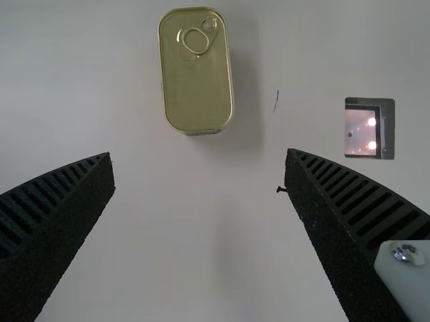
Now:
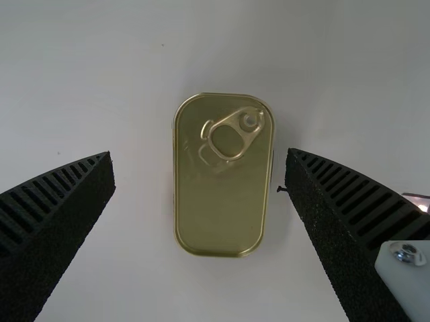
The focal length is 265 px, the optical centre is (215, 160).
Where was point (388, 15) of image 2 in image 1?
out of view
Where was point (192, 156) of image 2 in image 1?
[172, 55]
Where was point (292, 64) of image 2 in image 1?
[238, 13]
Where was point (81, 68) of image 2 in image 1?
[90, 35]
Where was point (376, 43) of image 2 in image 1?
out of view
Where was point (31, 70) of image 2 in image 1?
[53, 40]
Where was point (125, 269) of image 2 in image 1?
[129, 197]
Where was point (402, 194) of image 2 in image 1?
[346, 97]
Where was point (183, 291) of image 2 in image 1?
[181, 213]
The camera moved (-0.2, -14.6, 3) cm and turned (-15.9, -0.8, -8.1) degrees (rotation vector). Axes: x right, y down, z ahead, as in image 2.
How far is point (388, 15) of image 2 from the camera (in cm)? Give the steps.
In image 1: out of view, so can't triangulate
Depth by eye ≈ 18.1 cm
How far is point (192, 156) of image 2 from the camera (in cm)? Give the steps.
In image 1: (172, 55)
Lens distortion: small
Corrected for the turn = (172, 55) rotated by (15.9, 0.8, 8.1) degrees = (192, -49)
Disparity in y = -49 - 156 = -205 px
Pixels from centre = -49 - 160 = -209 px
Depth = (focal length * move down - pixels from centre * move ahead) / disparity = (265 * (-14.6) - (-209) * 3) / (-205) = (-3869 - (-627)) / (-205) = -3242 / (-205) = 15.8 cm
